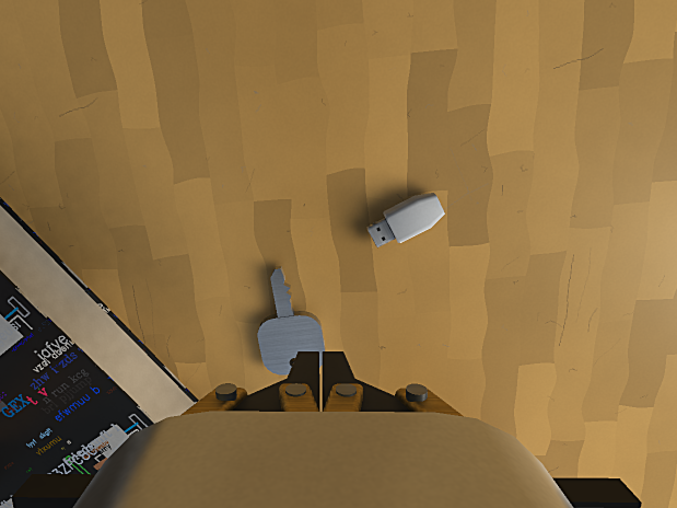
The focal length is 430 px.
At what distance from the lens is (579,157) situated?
0.476 feet

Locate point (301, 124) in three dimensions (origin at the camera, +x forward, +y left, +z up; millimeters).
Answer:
(139, 12, 42)

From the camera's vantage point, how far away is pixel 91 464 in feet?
0.487

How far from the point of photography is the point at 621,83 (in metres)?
0.138

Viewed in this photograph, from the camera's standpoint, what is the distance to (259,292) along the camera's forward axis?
157 millimetres

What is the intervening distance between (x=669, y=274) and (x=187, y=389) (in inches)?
7.12

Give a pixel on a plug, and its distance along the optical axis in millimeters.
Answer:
[407,219], 143 millimeters

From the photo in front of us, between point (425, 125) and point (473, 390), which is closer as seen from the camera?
point (425, 125)

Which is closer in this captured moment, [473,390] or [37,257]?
[37,257]

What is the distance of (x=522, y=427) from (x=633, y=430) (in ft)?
0.142

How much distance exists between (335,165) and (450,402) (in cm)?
10.2

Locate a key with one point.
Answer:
[288, 330]

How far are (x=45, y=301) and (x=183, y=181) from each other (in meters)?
0.059

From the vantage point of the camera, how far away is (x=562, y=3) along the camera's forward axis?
0.131m

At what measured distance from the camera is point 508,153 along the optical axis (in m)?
0.144

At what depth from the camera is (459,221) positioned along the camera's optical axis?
0.151 m

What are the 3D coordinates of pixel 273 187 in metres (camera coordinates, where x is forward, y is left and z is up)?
(0.145, 0.022, 0.022)

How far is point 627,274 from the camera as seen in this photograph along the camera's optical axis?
0.519 feet
